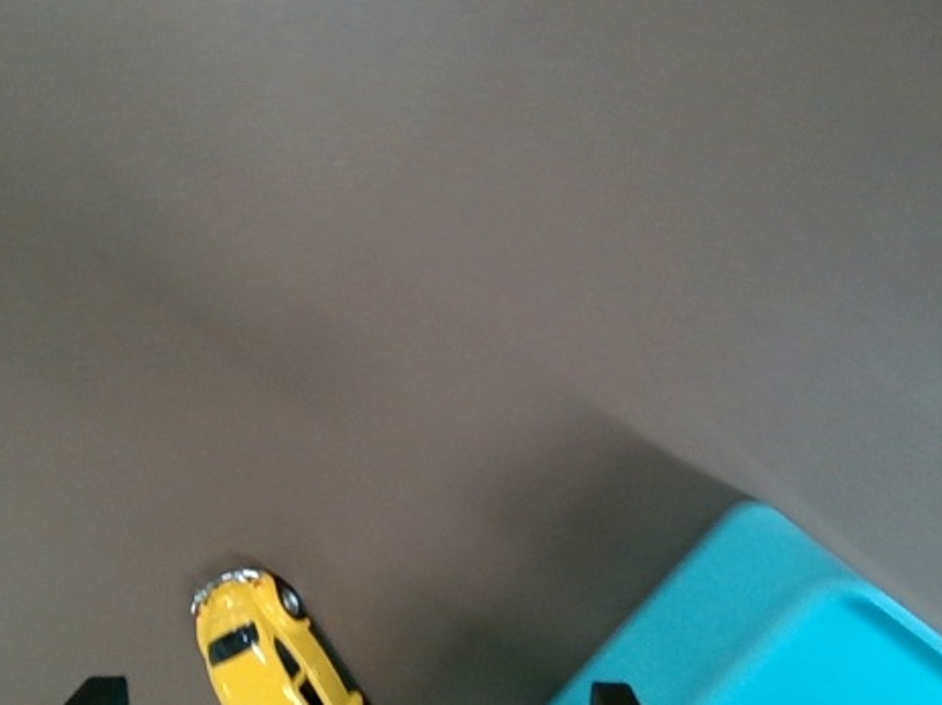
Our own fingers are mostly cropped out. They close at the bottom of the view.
1. what's the side-to-side gap from the fingers to the yellow beetle car
1.8 inches left.
2. How far away along the pointing direction is the yellow beetle car from the gripper fingertips?
Roughly 6.4 inches.
